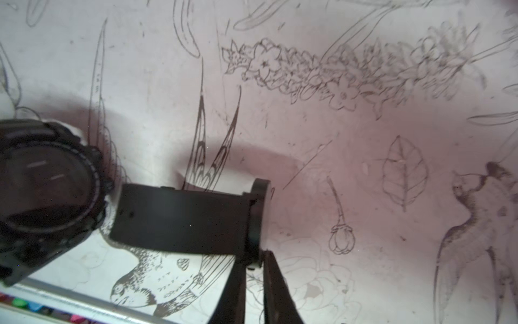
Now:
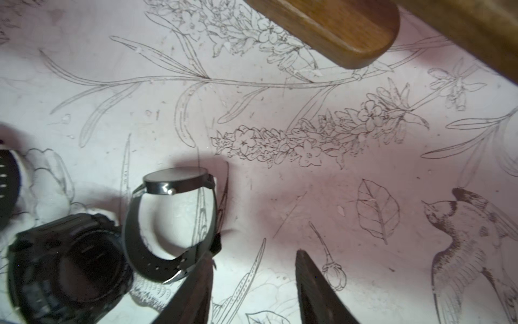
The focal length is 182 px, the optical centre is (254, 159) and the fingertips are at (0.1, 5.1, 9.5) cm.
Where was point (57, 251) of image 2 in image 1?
out of view
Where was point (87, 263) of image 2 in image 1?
[36, 182]
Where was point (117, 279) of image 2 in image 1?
[82, 211]
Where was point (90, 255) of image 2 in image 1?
[41, 173]
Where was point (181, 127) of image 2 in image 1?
[182, 25]
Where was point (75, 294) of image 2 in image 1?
[15, 219]
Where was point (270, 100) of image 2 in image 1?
[308, 9]
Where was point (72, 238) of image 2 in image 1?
[8, 142]
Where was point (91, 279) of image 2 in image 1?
[42, 204]
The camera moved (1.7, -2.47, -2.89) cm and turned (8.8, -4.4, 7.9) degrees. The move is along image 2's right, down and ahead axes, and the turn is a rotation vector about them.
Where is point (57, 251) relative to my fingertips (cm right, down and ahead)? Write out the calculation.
In image 1: out of view, so can't triangulate
Depth: about 9.9 cm
Right of the camera: about -10.7 cm
Down from the camera: about 4.7 cm
From the fingertips = (right, down, depth) - fingertips = (-10.7, 4.7, 9.9) - (0.1, 5.1, 9.5) = (-10.8, -0.4, 0.4) cm
Between the fingers? no
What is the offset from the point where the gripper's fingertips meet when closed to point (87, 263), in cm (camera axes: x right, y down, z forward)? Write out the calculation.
In image 1: (36, 182)
Lens distortion: small, but non-square pixels can throw off triangulation
Depth: about 10.9 cm
Right of the camera: about -10.0 cm
Down from the camera: about 5.9 cm
From the fingertips = (right, down, depth) - fingertips = (-10.0, 5.9, 10.9) - (0.1, 5.1, 9.5) = (-10.1, 0.8, 1.4) cm
Between the fingers? no
